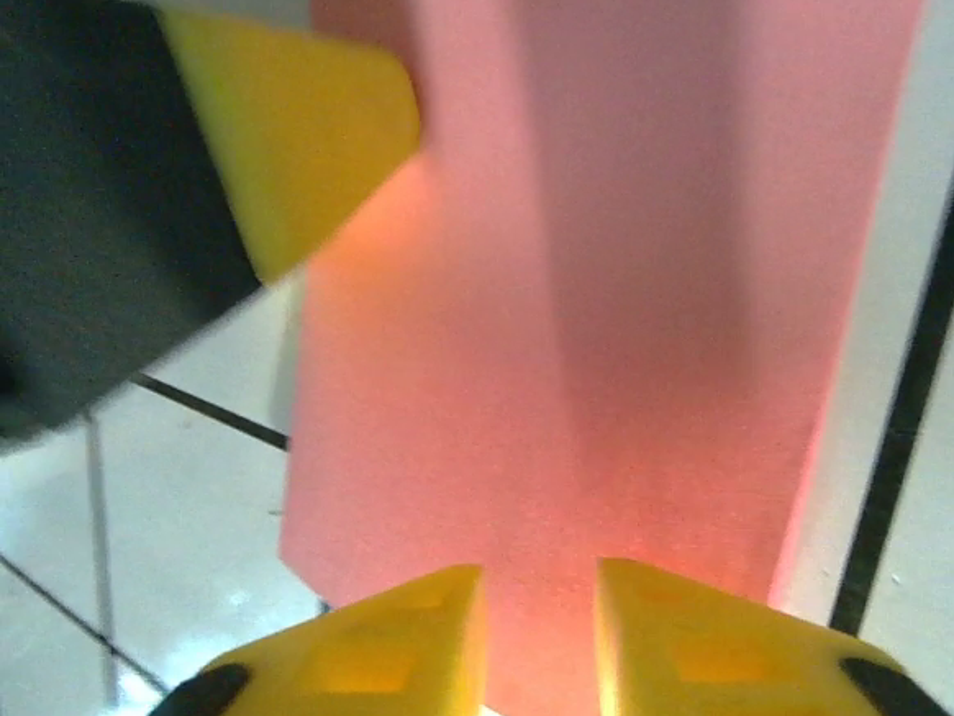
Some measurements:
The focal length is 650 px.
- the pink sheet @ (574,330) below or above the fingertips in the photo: above
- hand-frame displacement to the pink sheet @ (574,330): 0.6 cm right; 3.0 cm up; 2.6 cm forward
